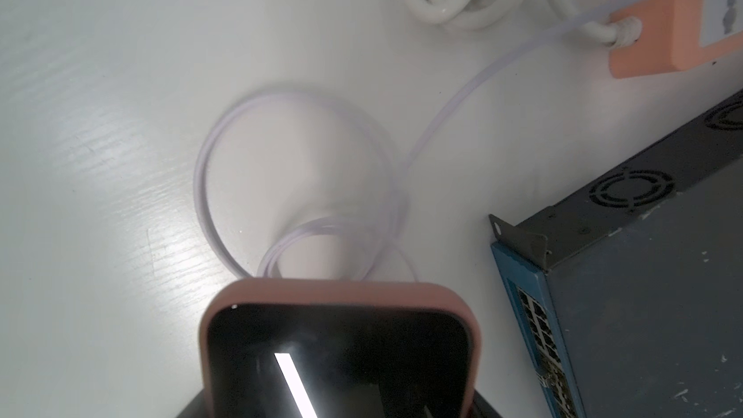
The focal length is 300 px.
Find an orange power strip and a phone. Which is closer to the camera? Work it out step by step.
Orange power strip: at (670, 23), depth ≈ 14.4 cm
Phone: at (339, 378), depth ≈ 8.0 cm
Comparison: 8.0 < 14.4
Answer: phone
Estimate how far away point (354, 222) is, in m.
0.183
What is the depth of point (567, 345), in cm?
18.6
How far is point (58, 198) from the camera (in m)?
0.156
